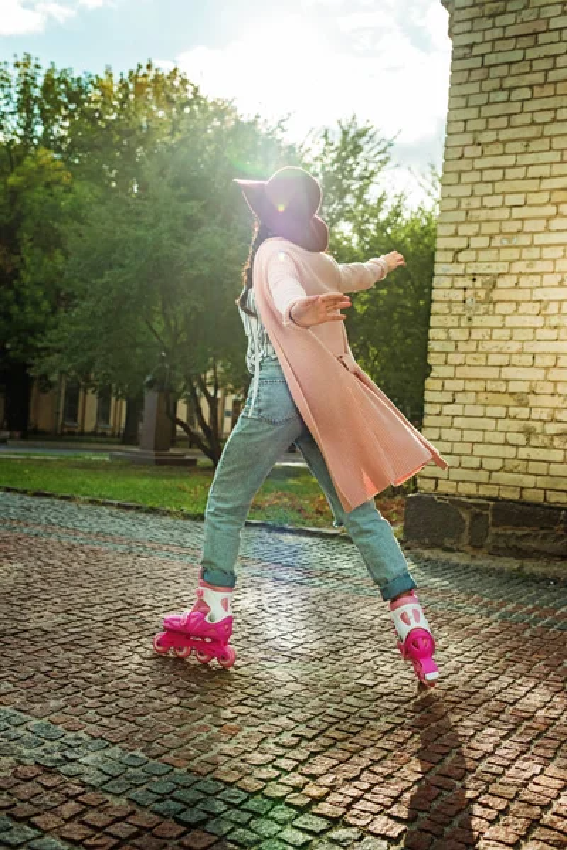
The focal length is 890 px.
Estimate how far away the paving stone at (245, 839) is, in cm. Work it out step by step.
Endpoints: (233, 831), (256, 845)
Real size ≈ 6.8 cm
Size in the image = sqrt((256 - 233)^2 + (845 - 831)^2) = 27 px
Distance from the camera = focal length * real size / size in the image = 890 * 6.8 / 27 = 224.1 cm
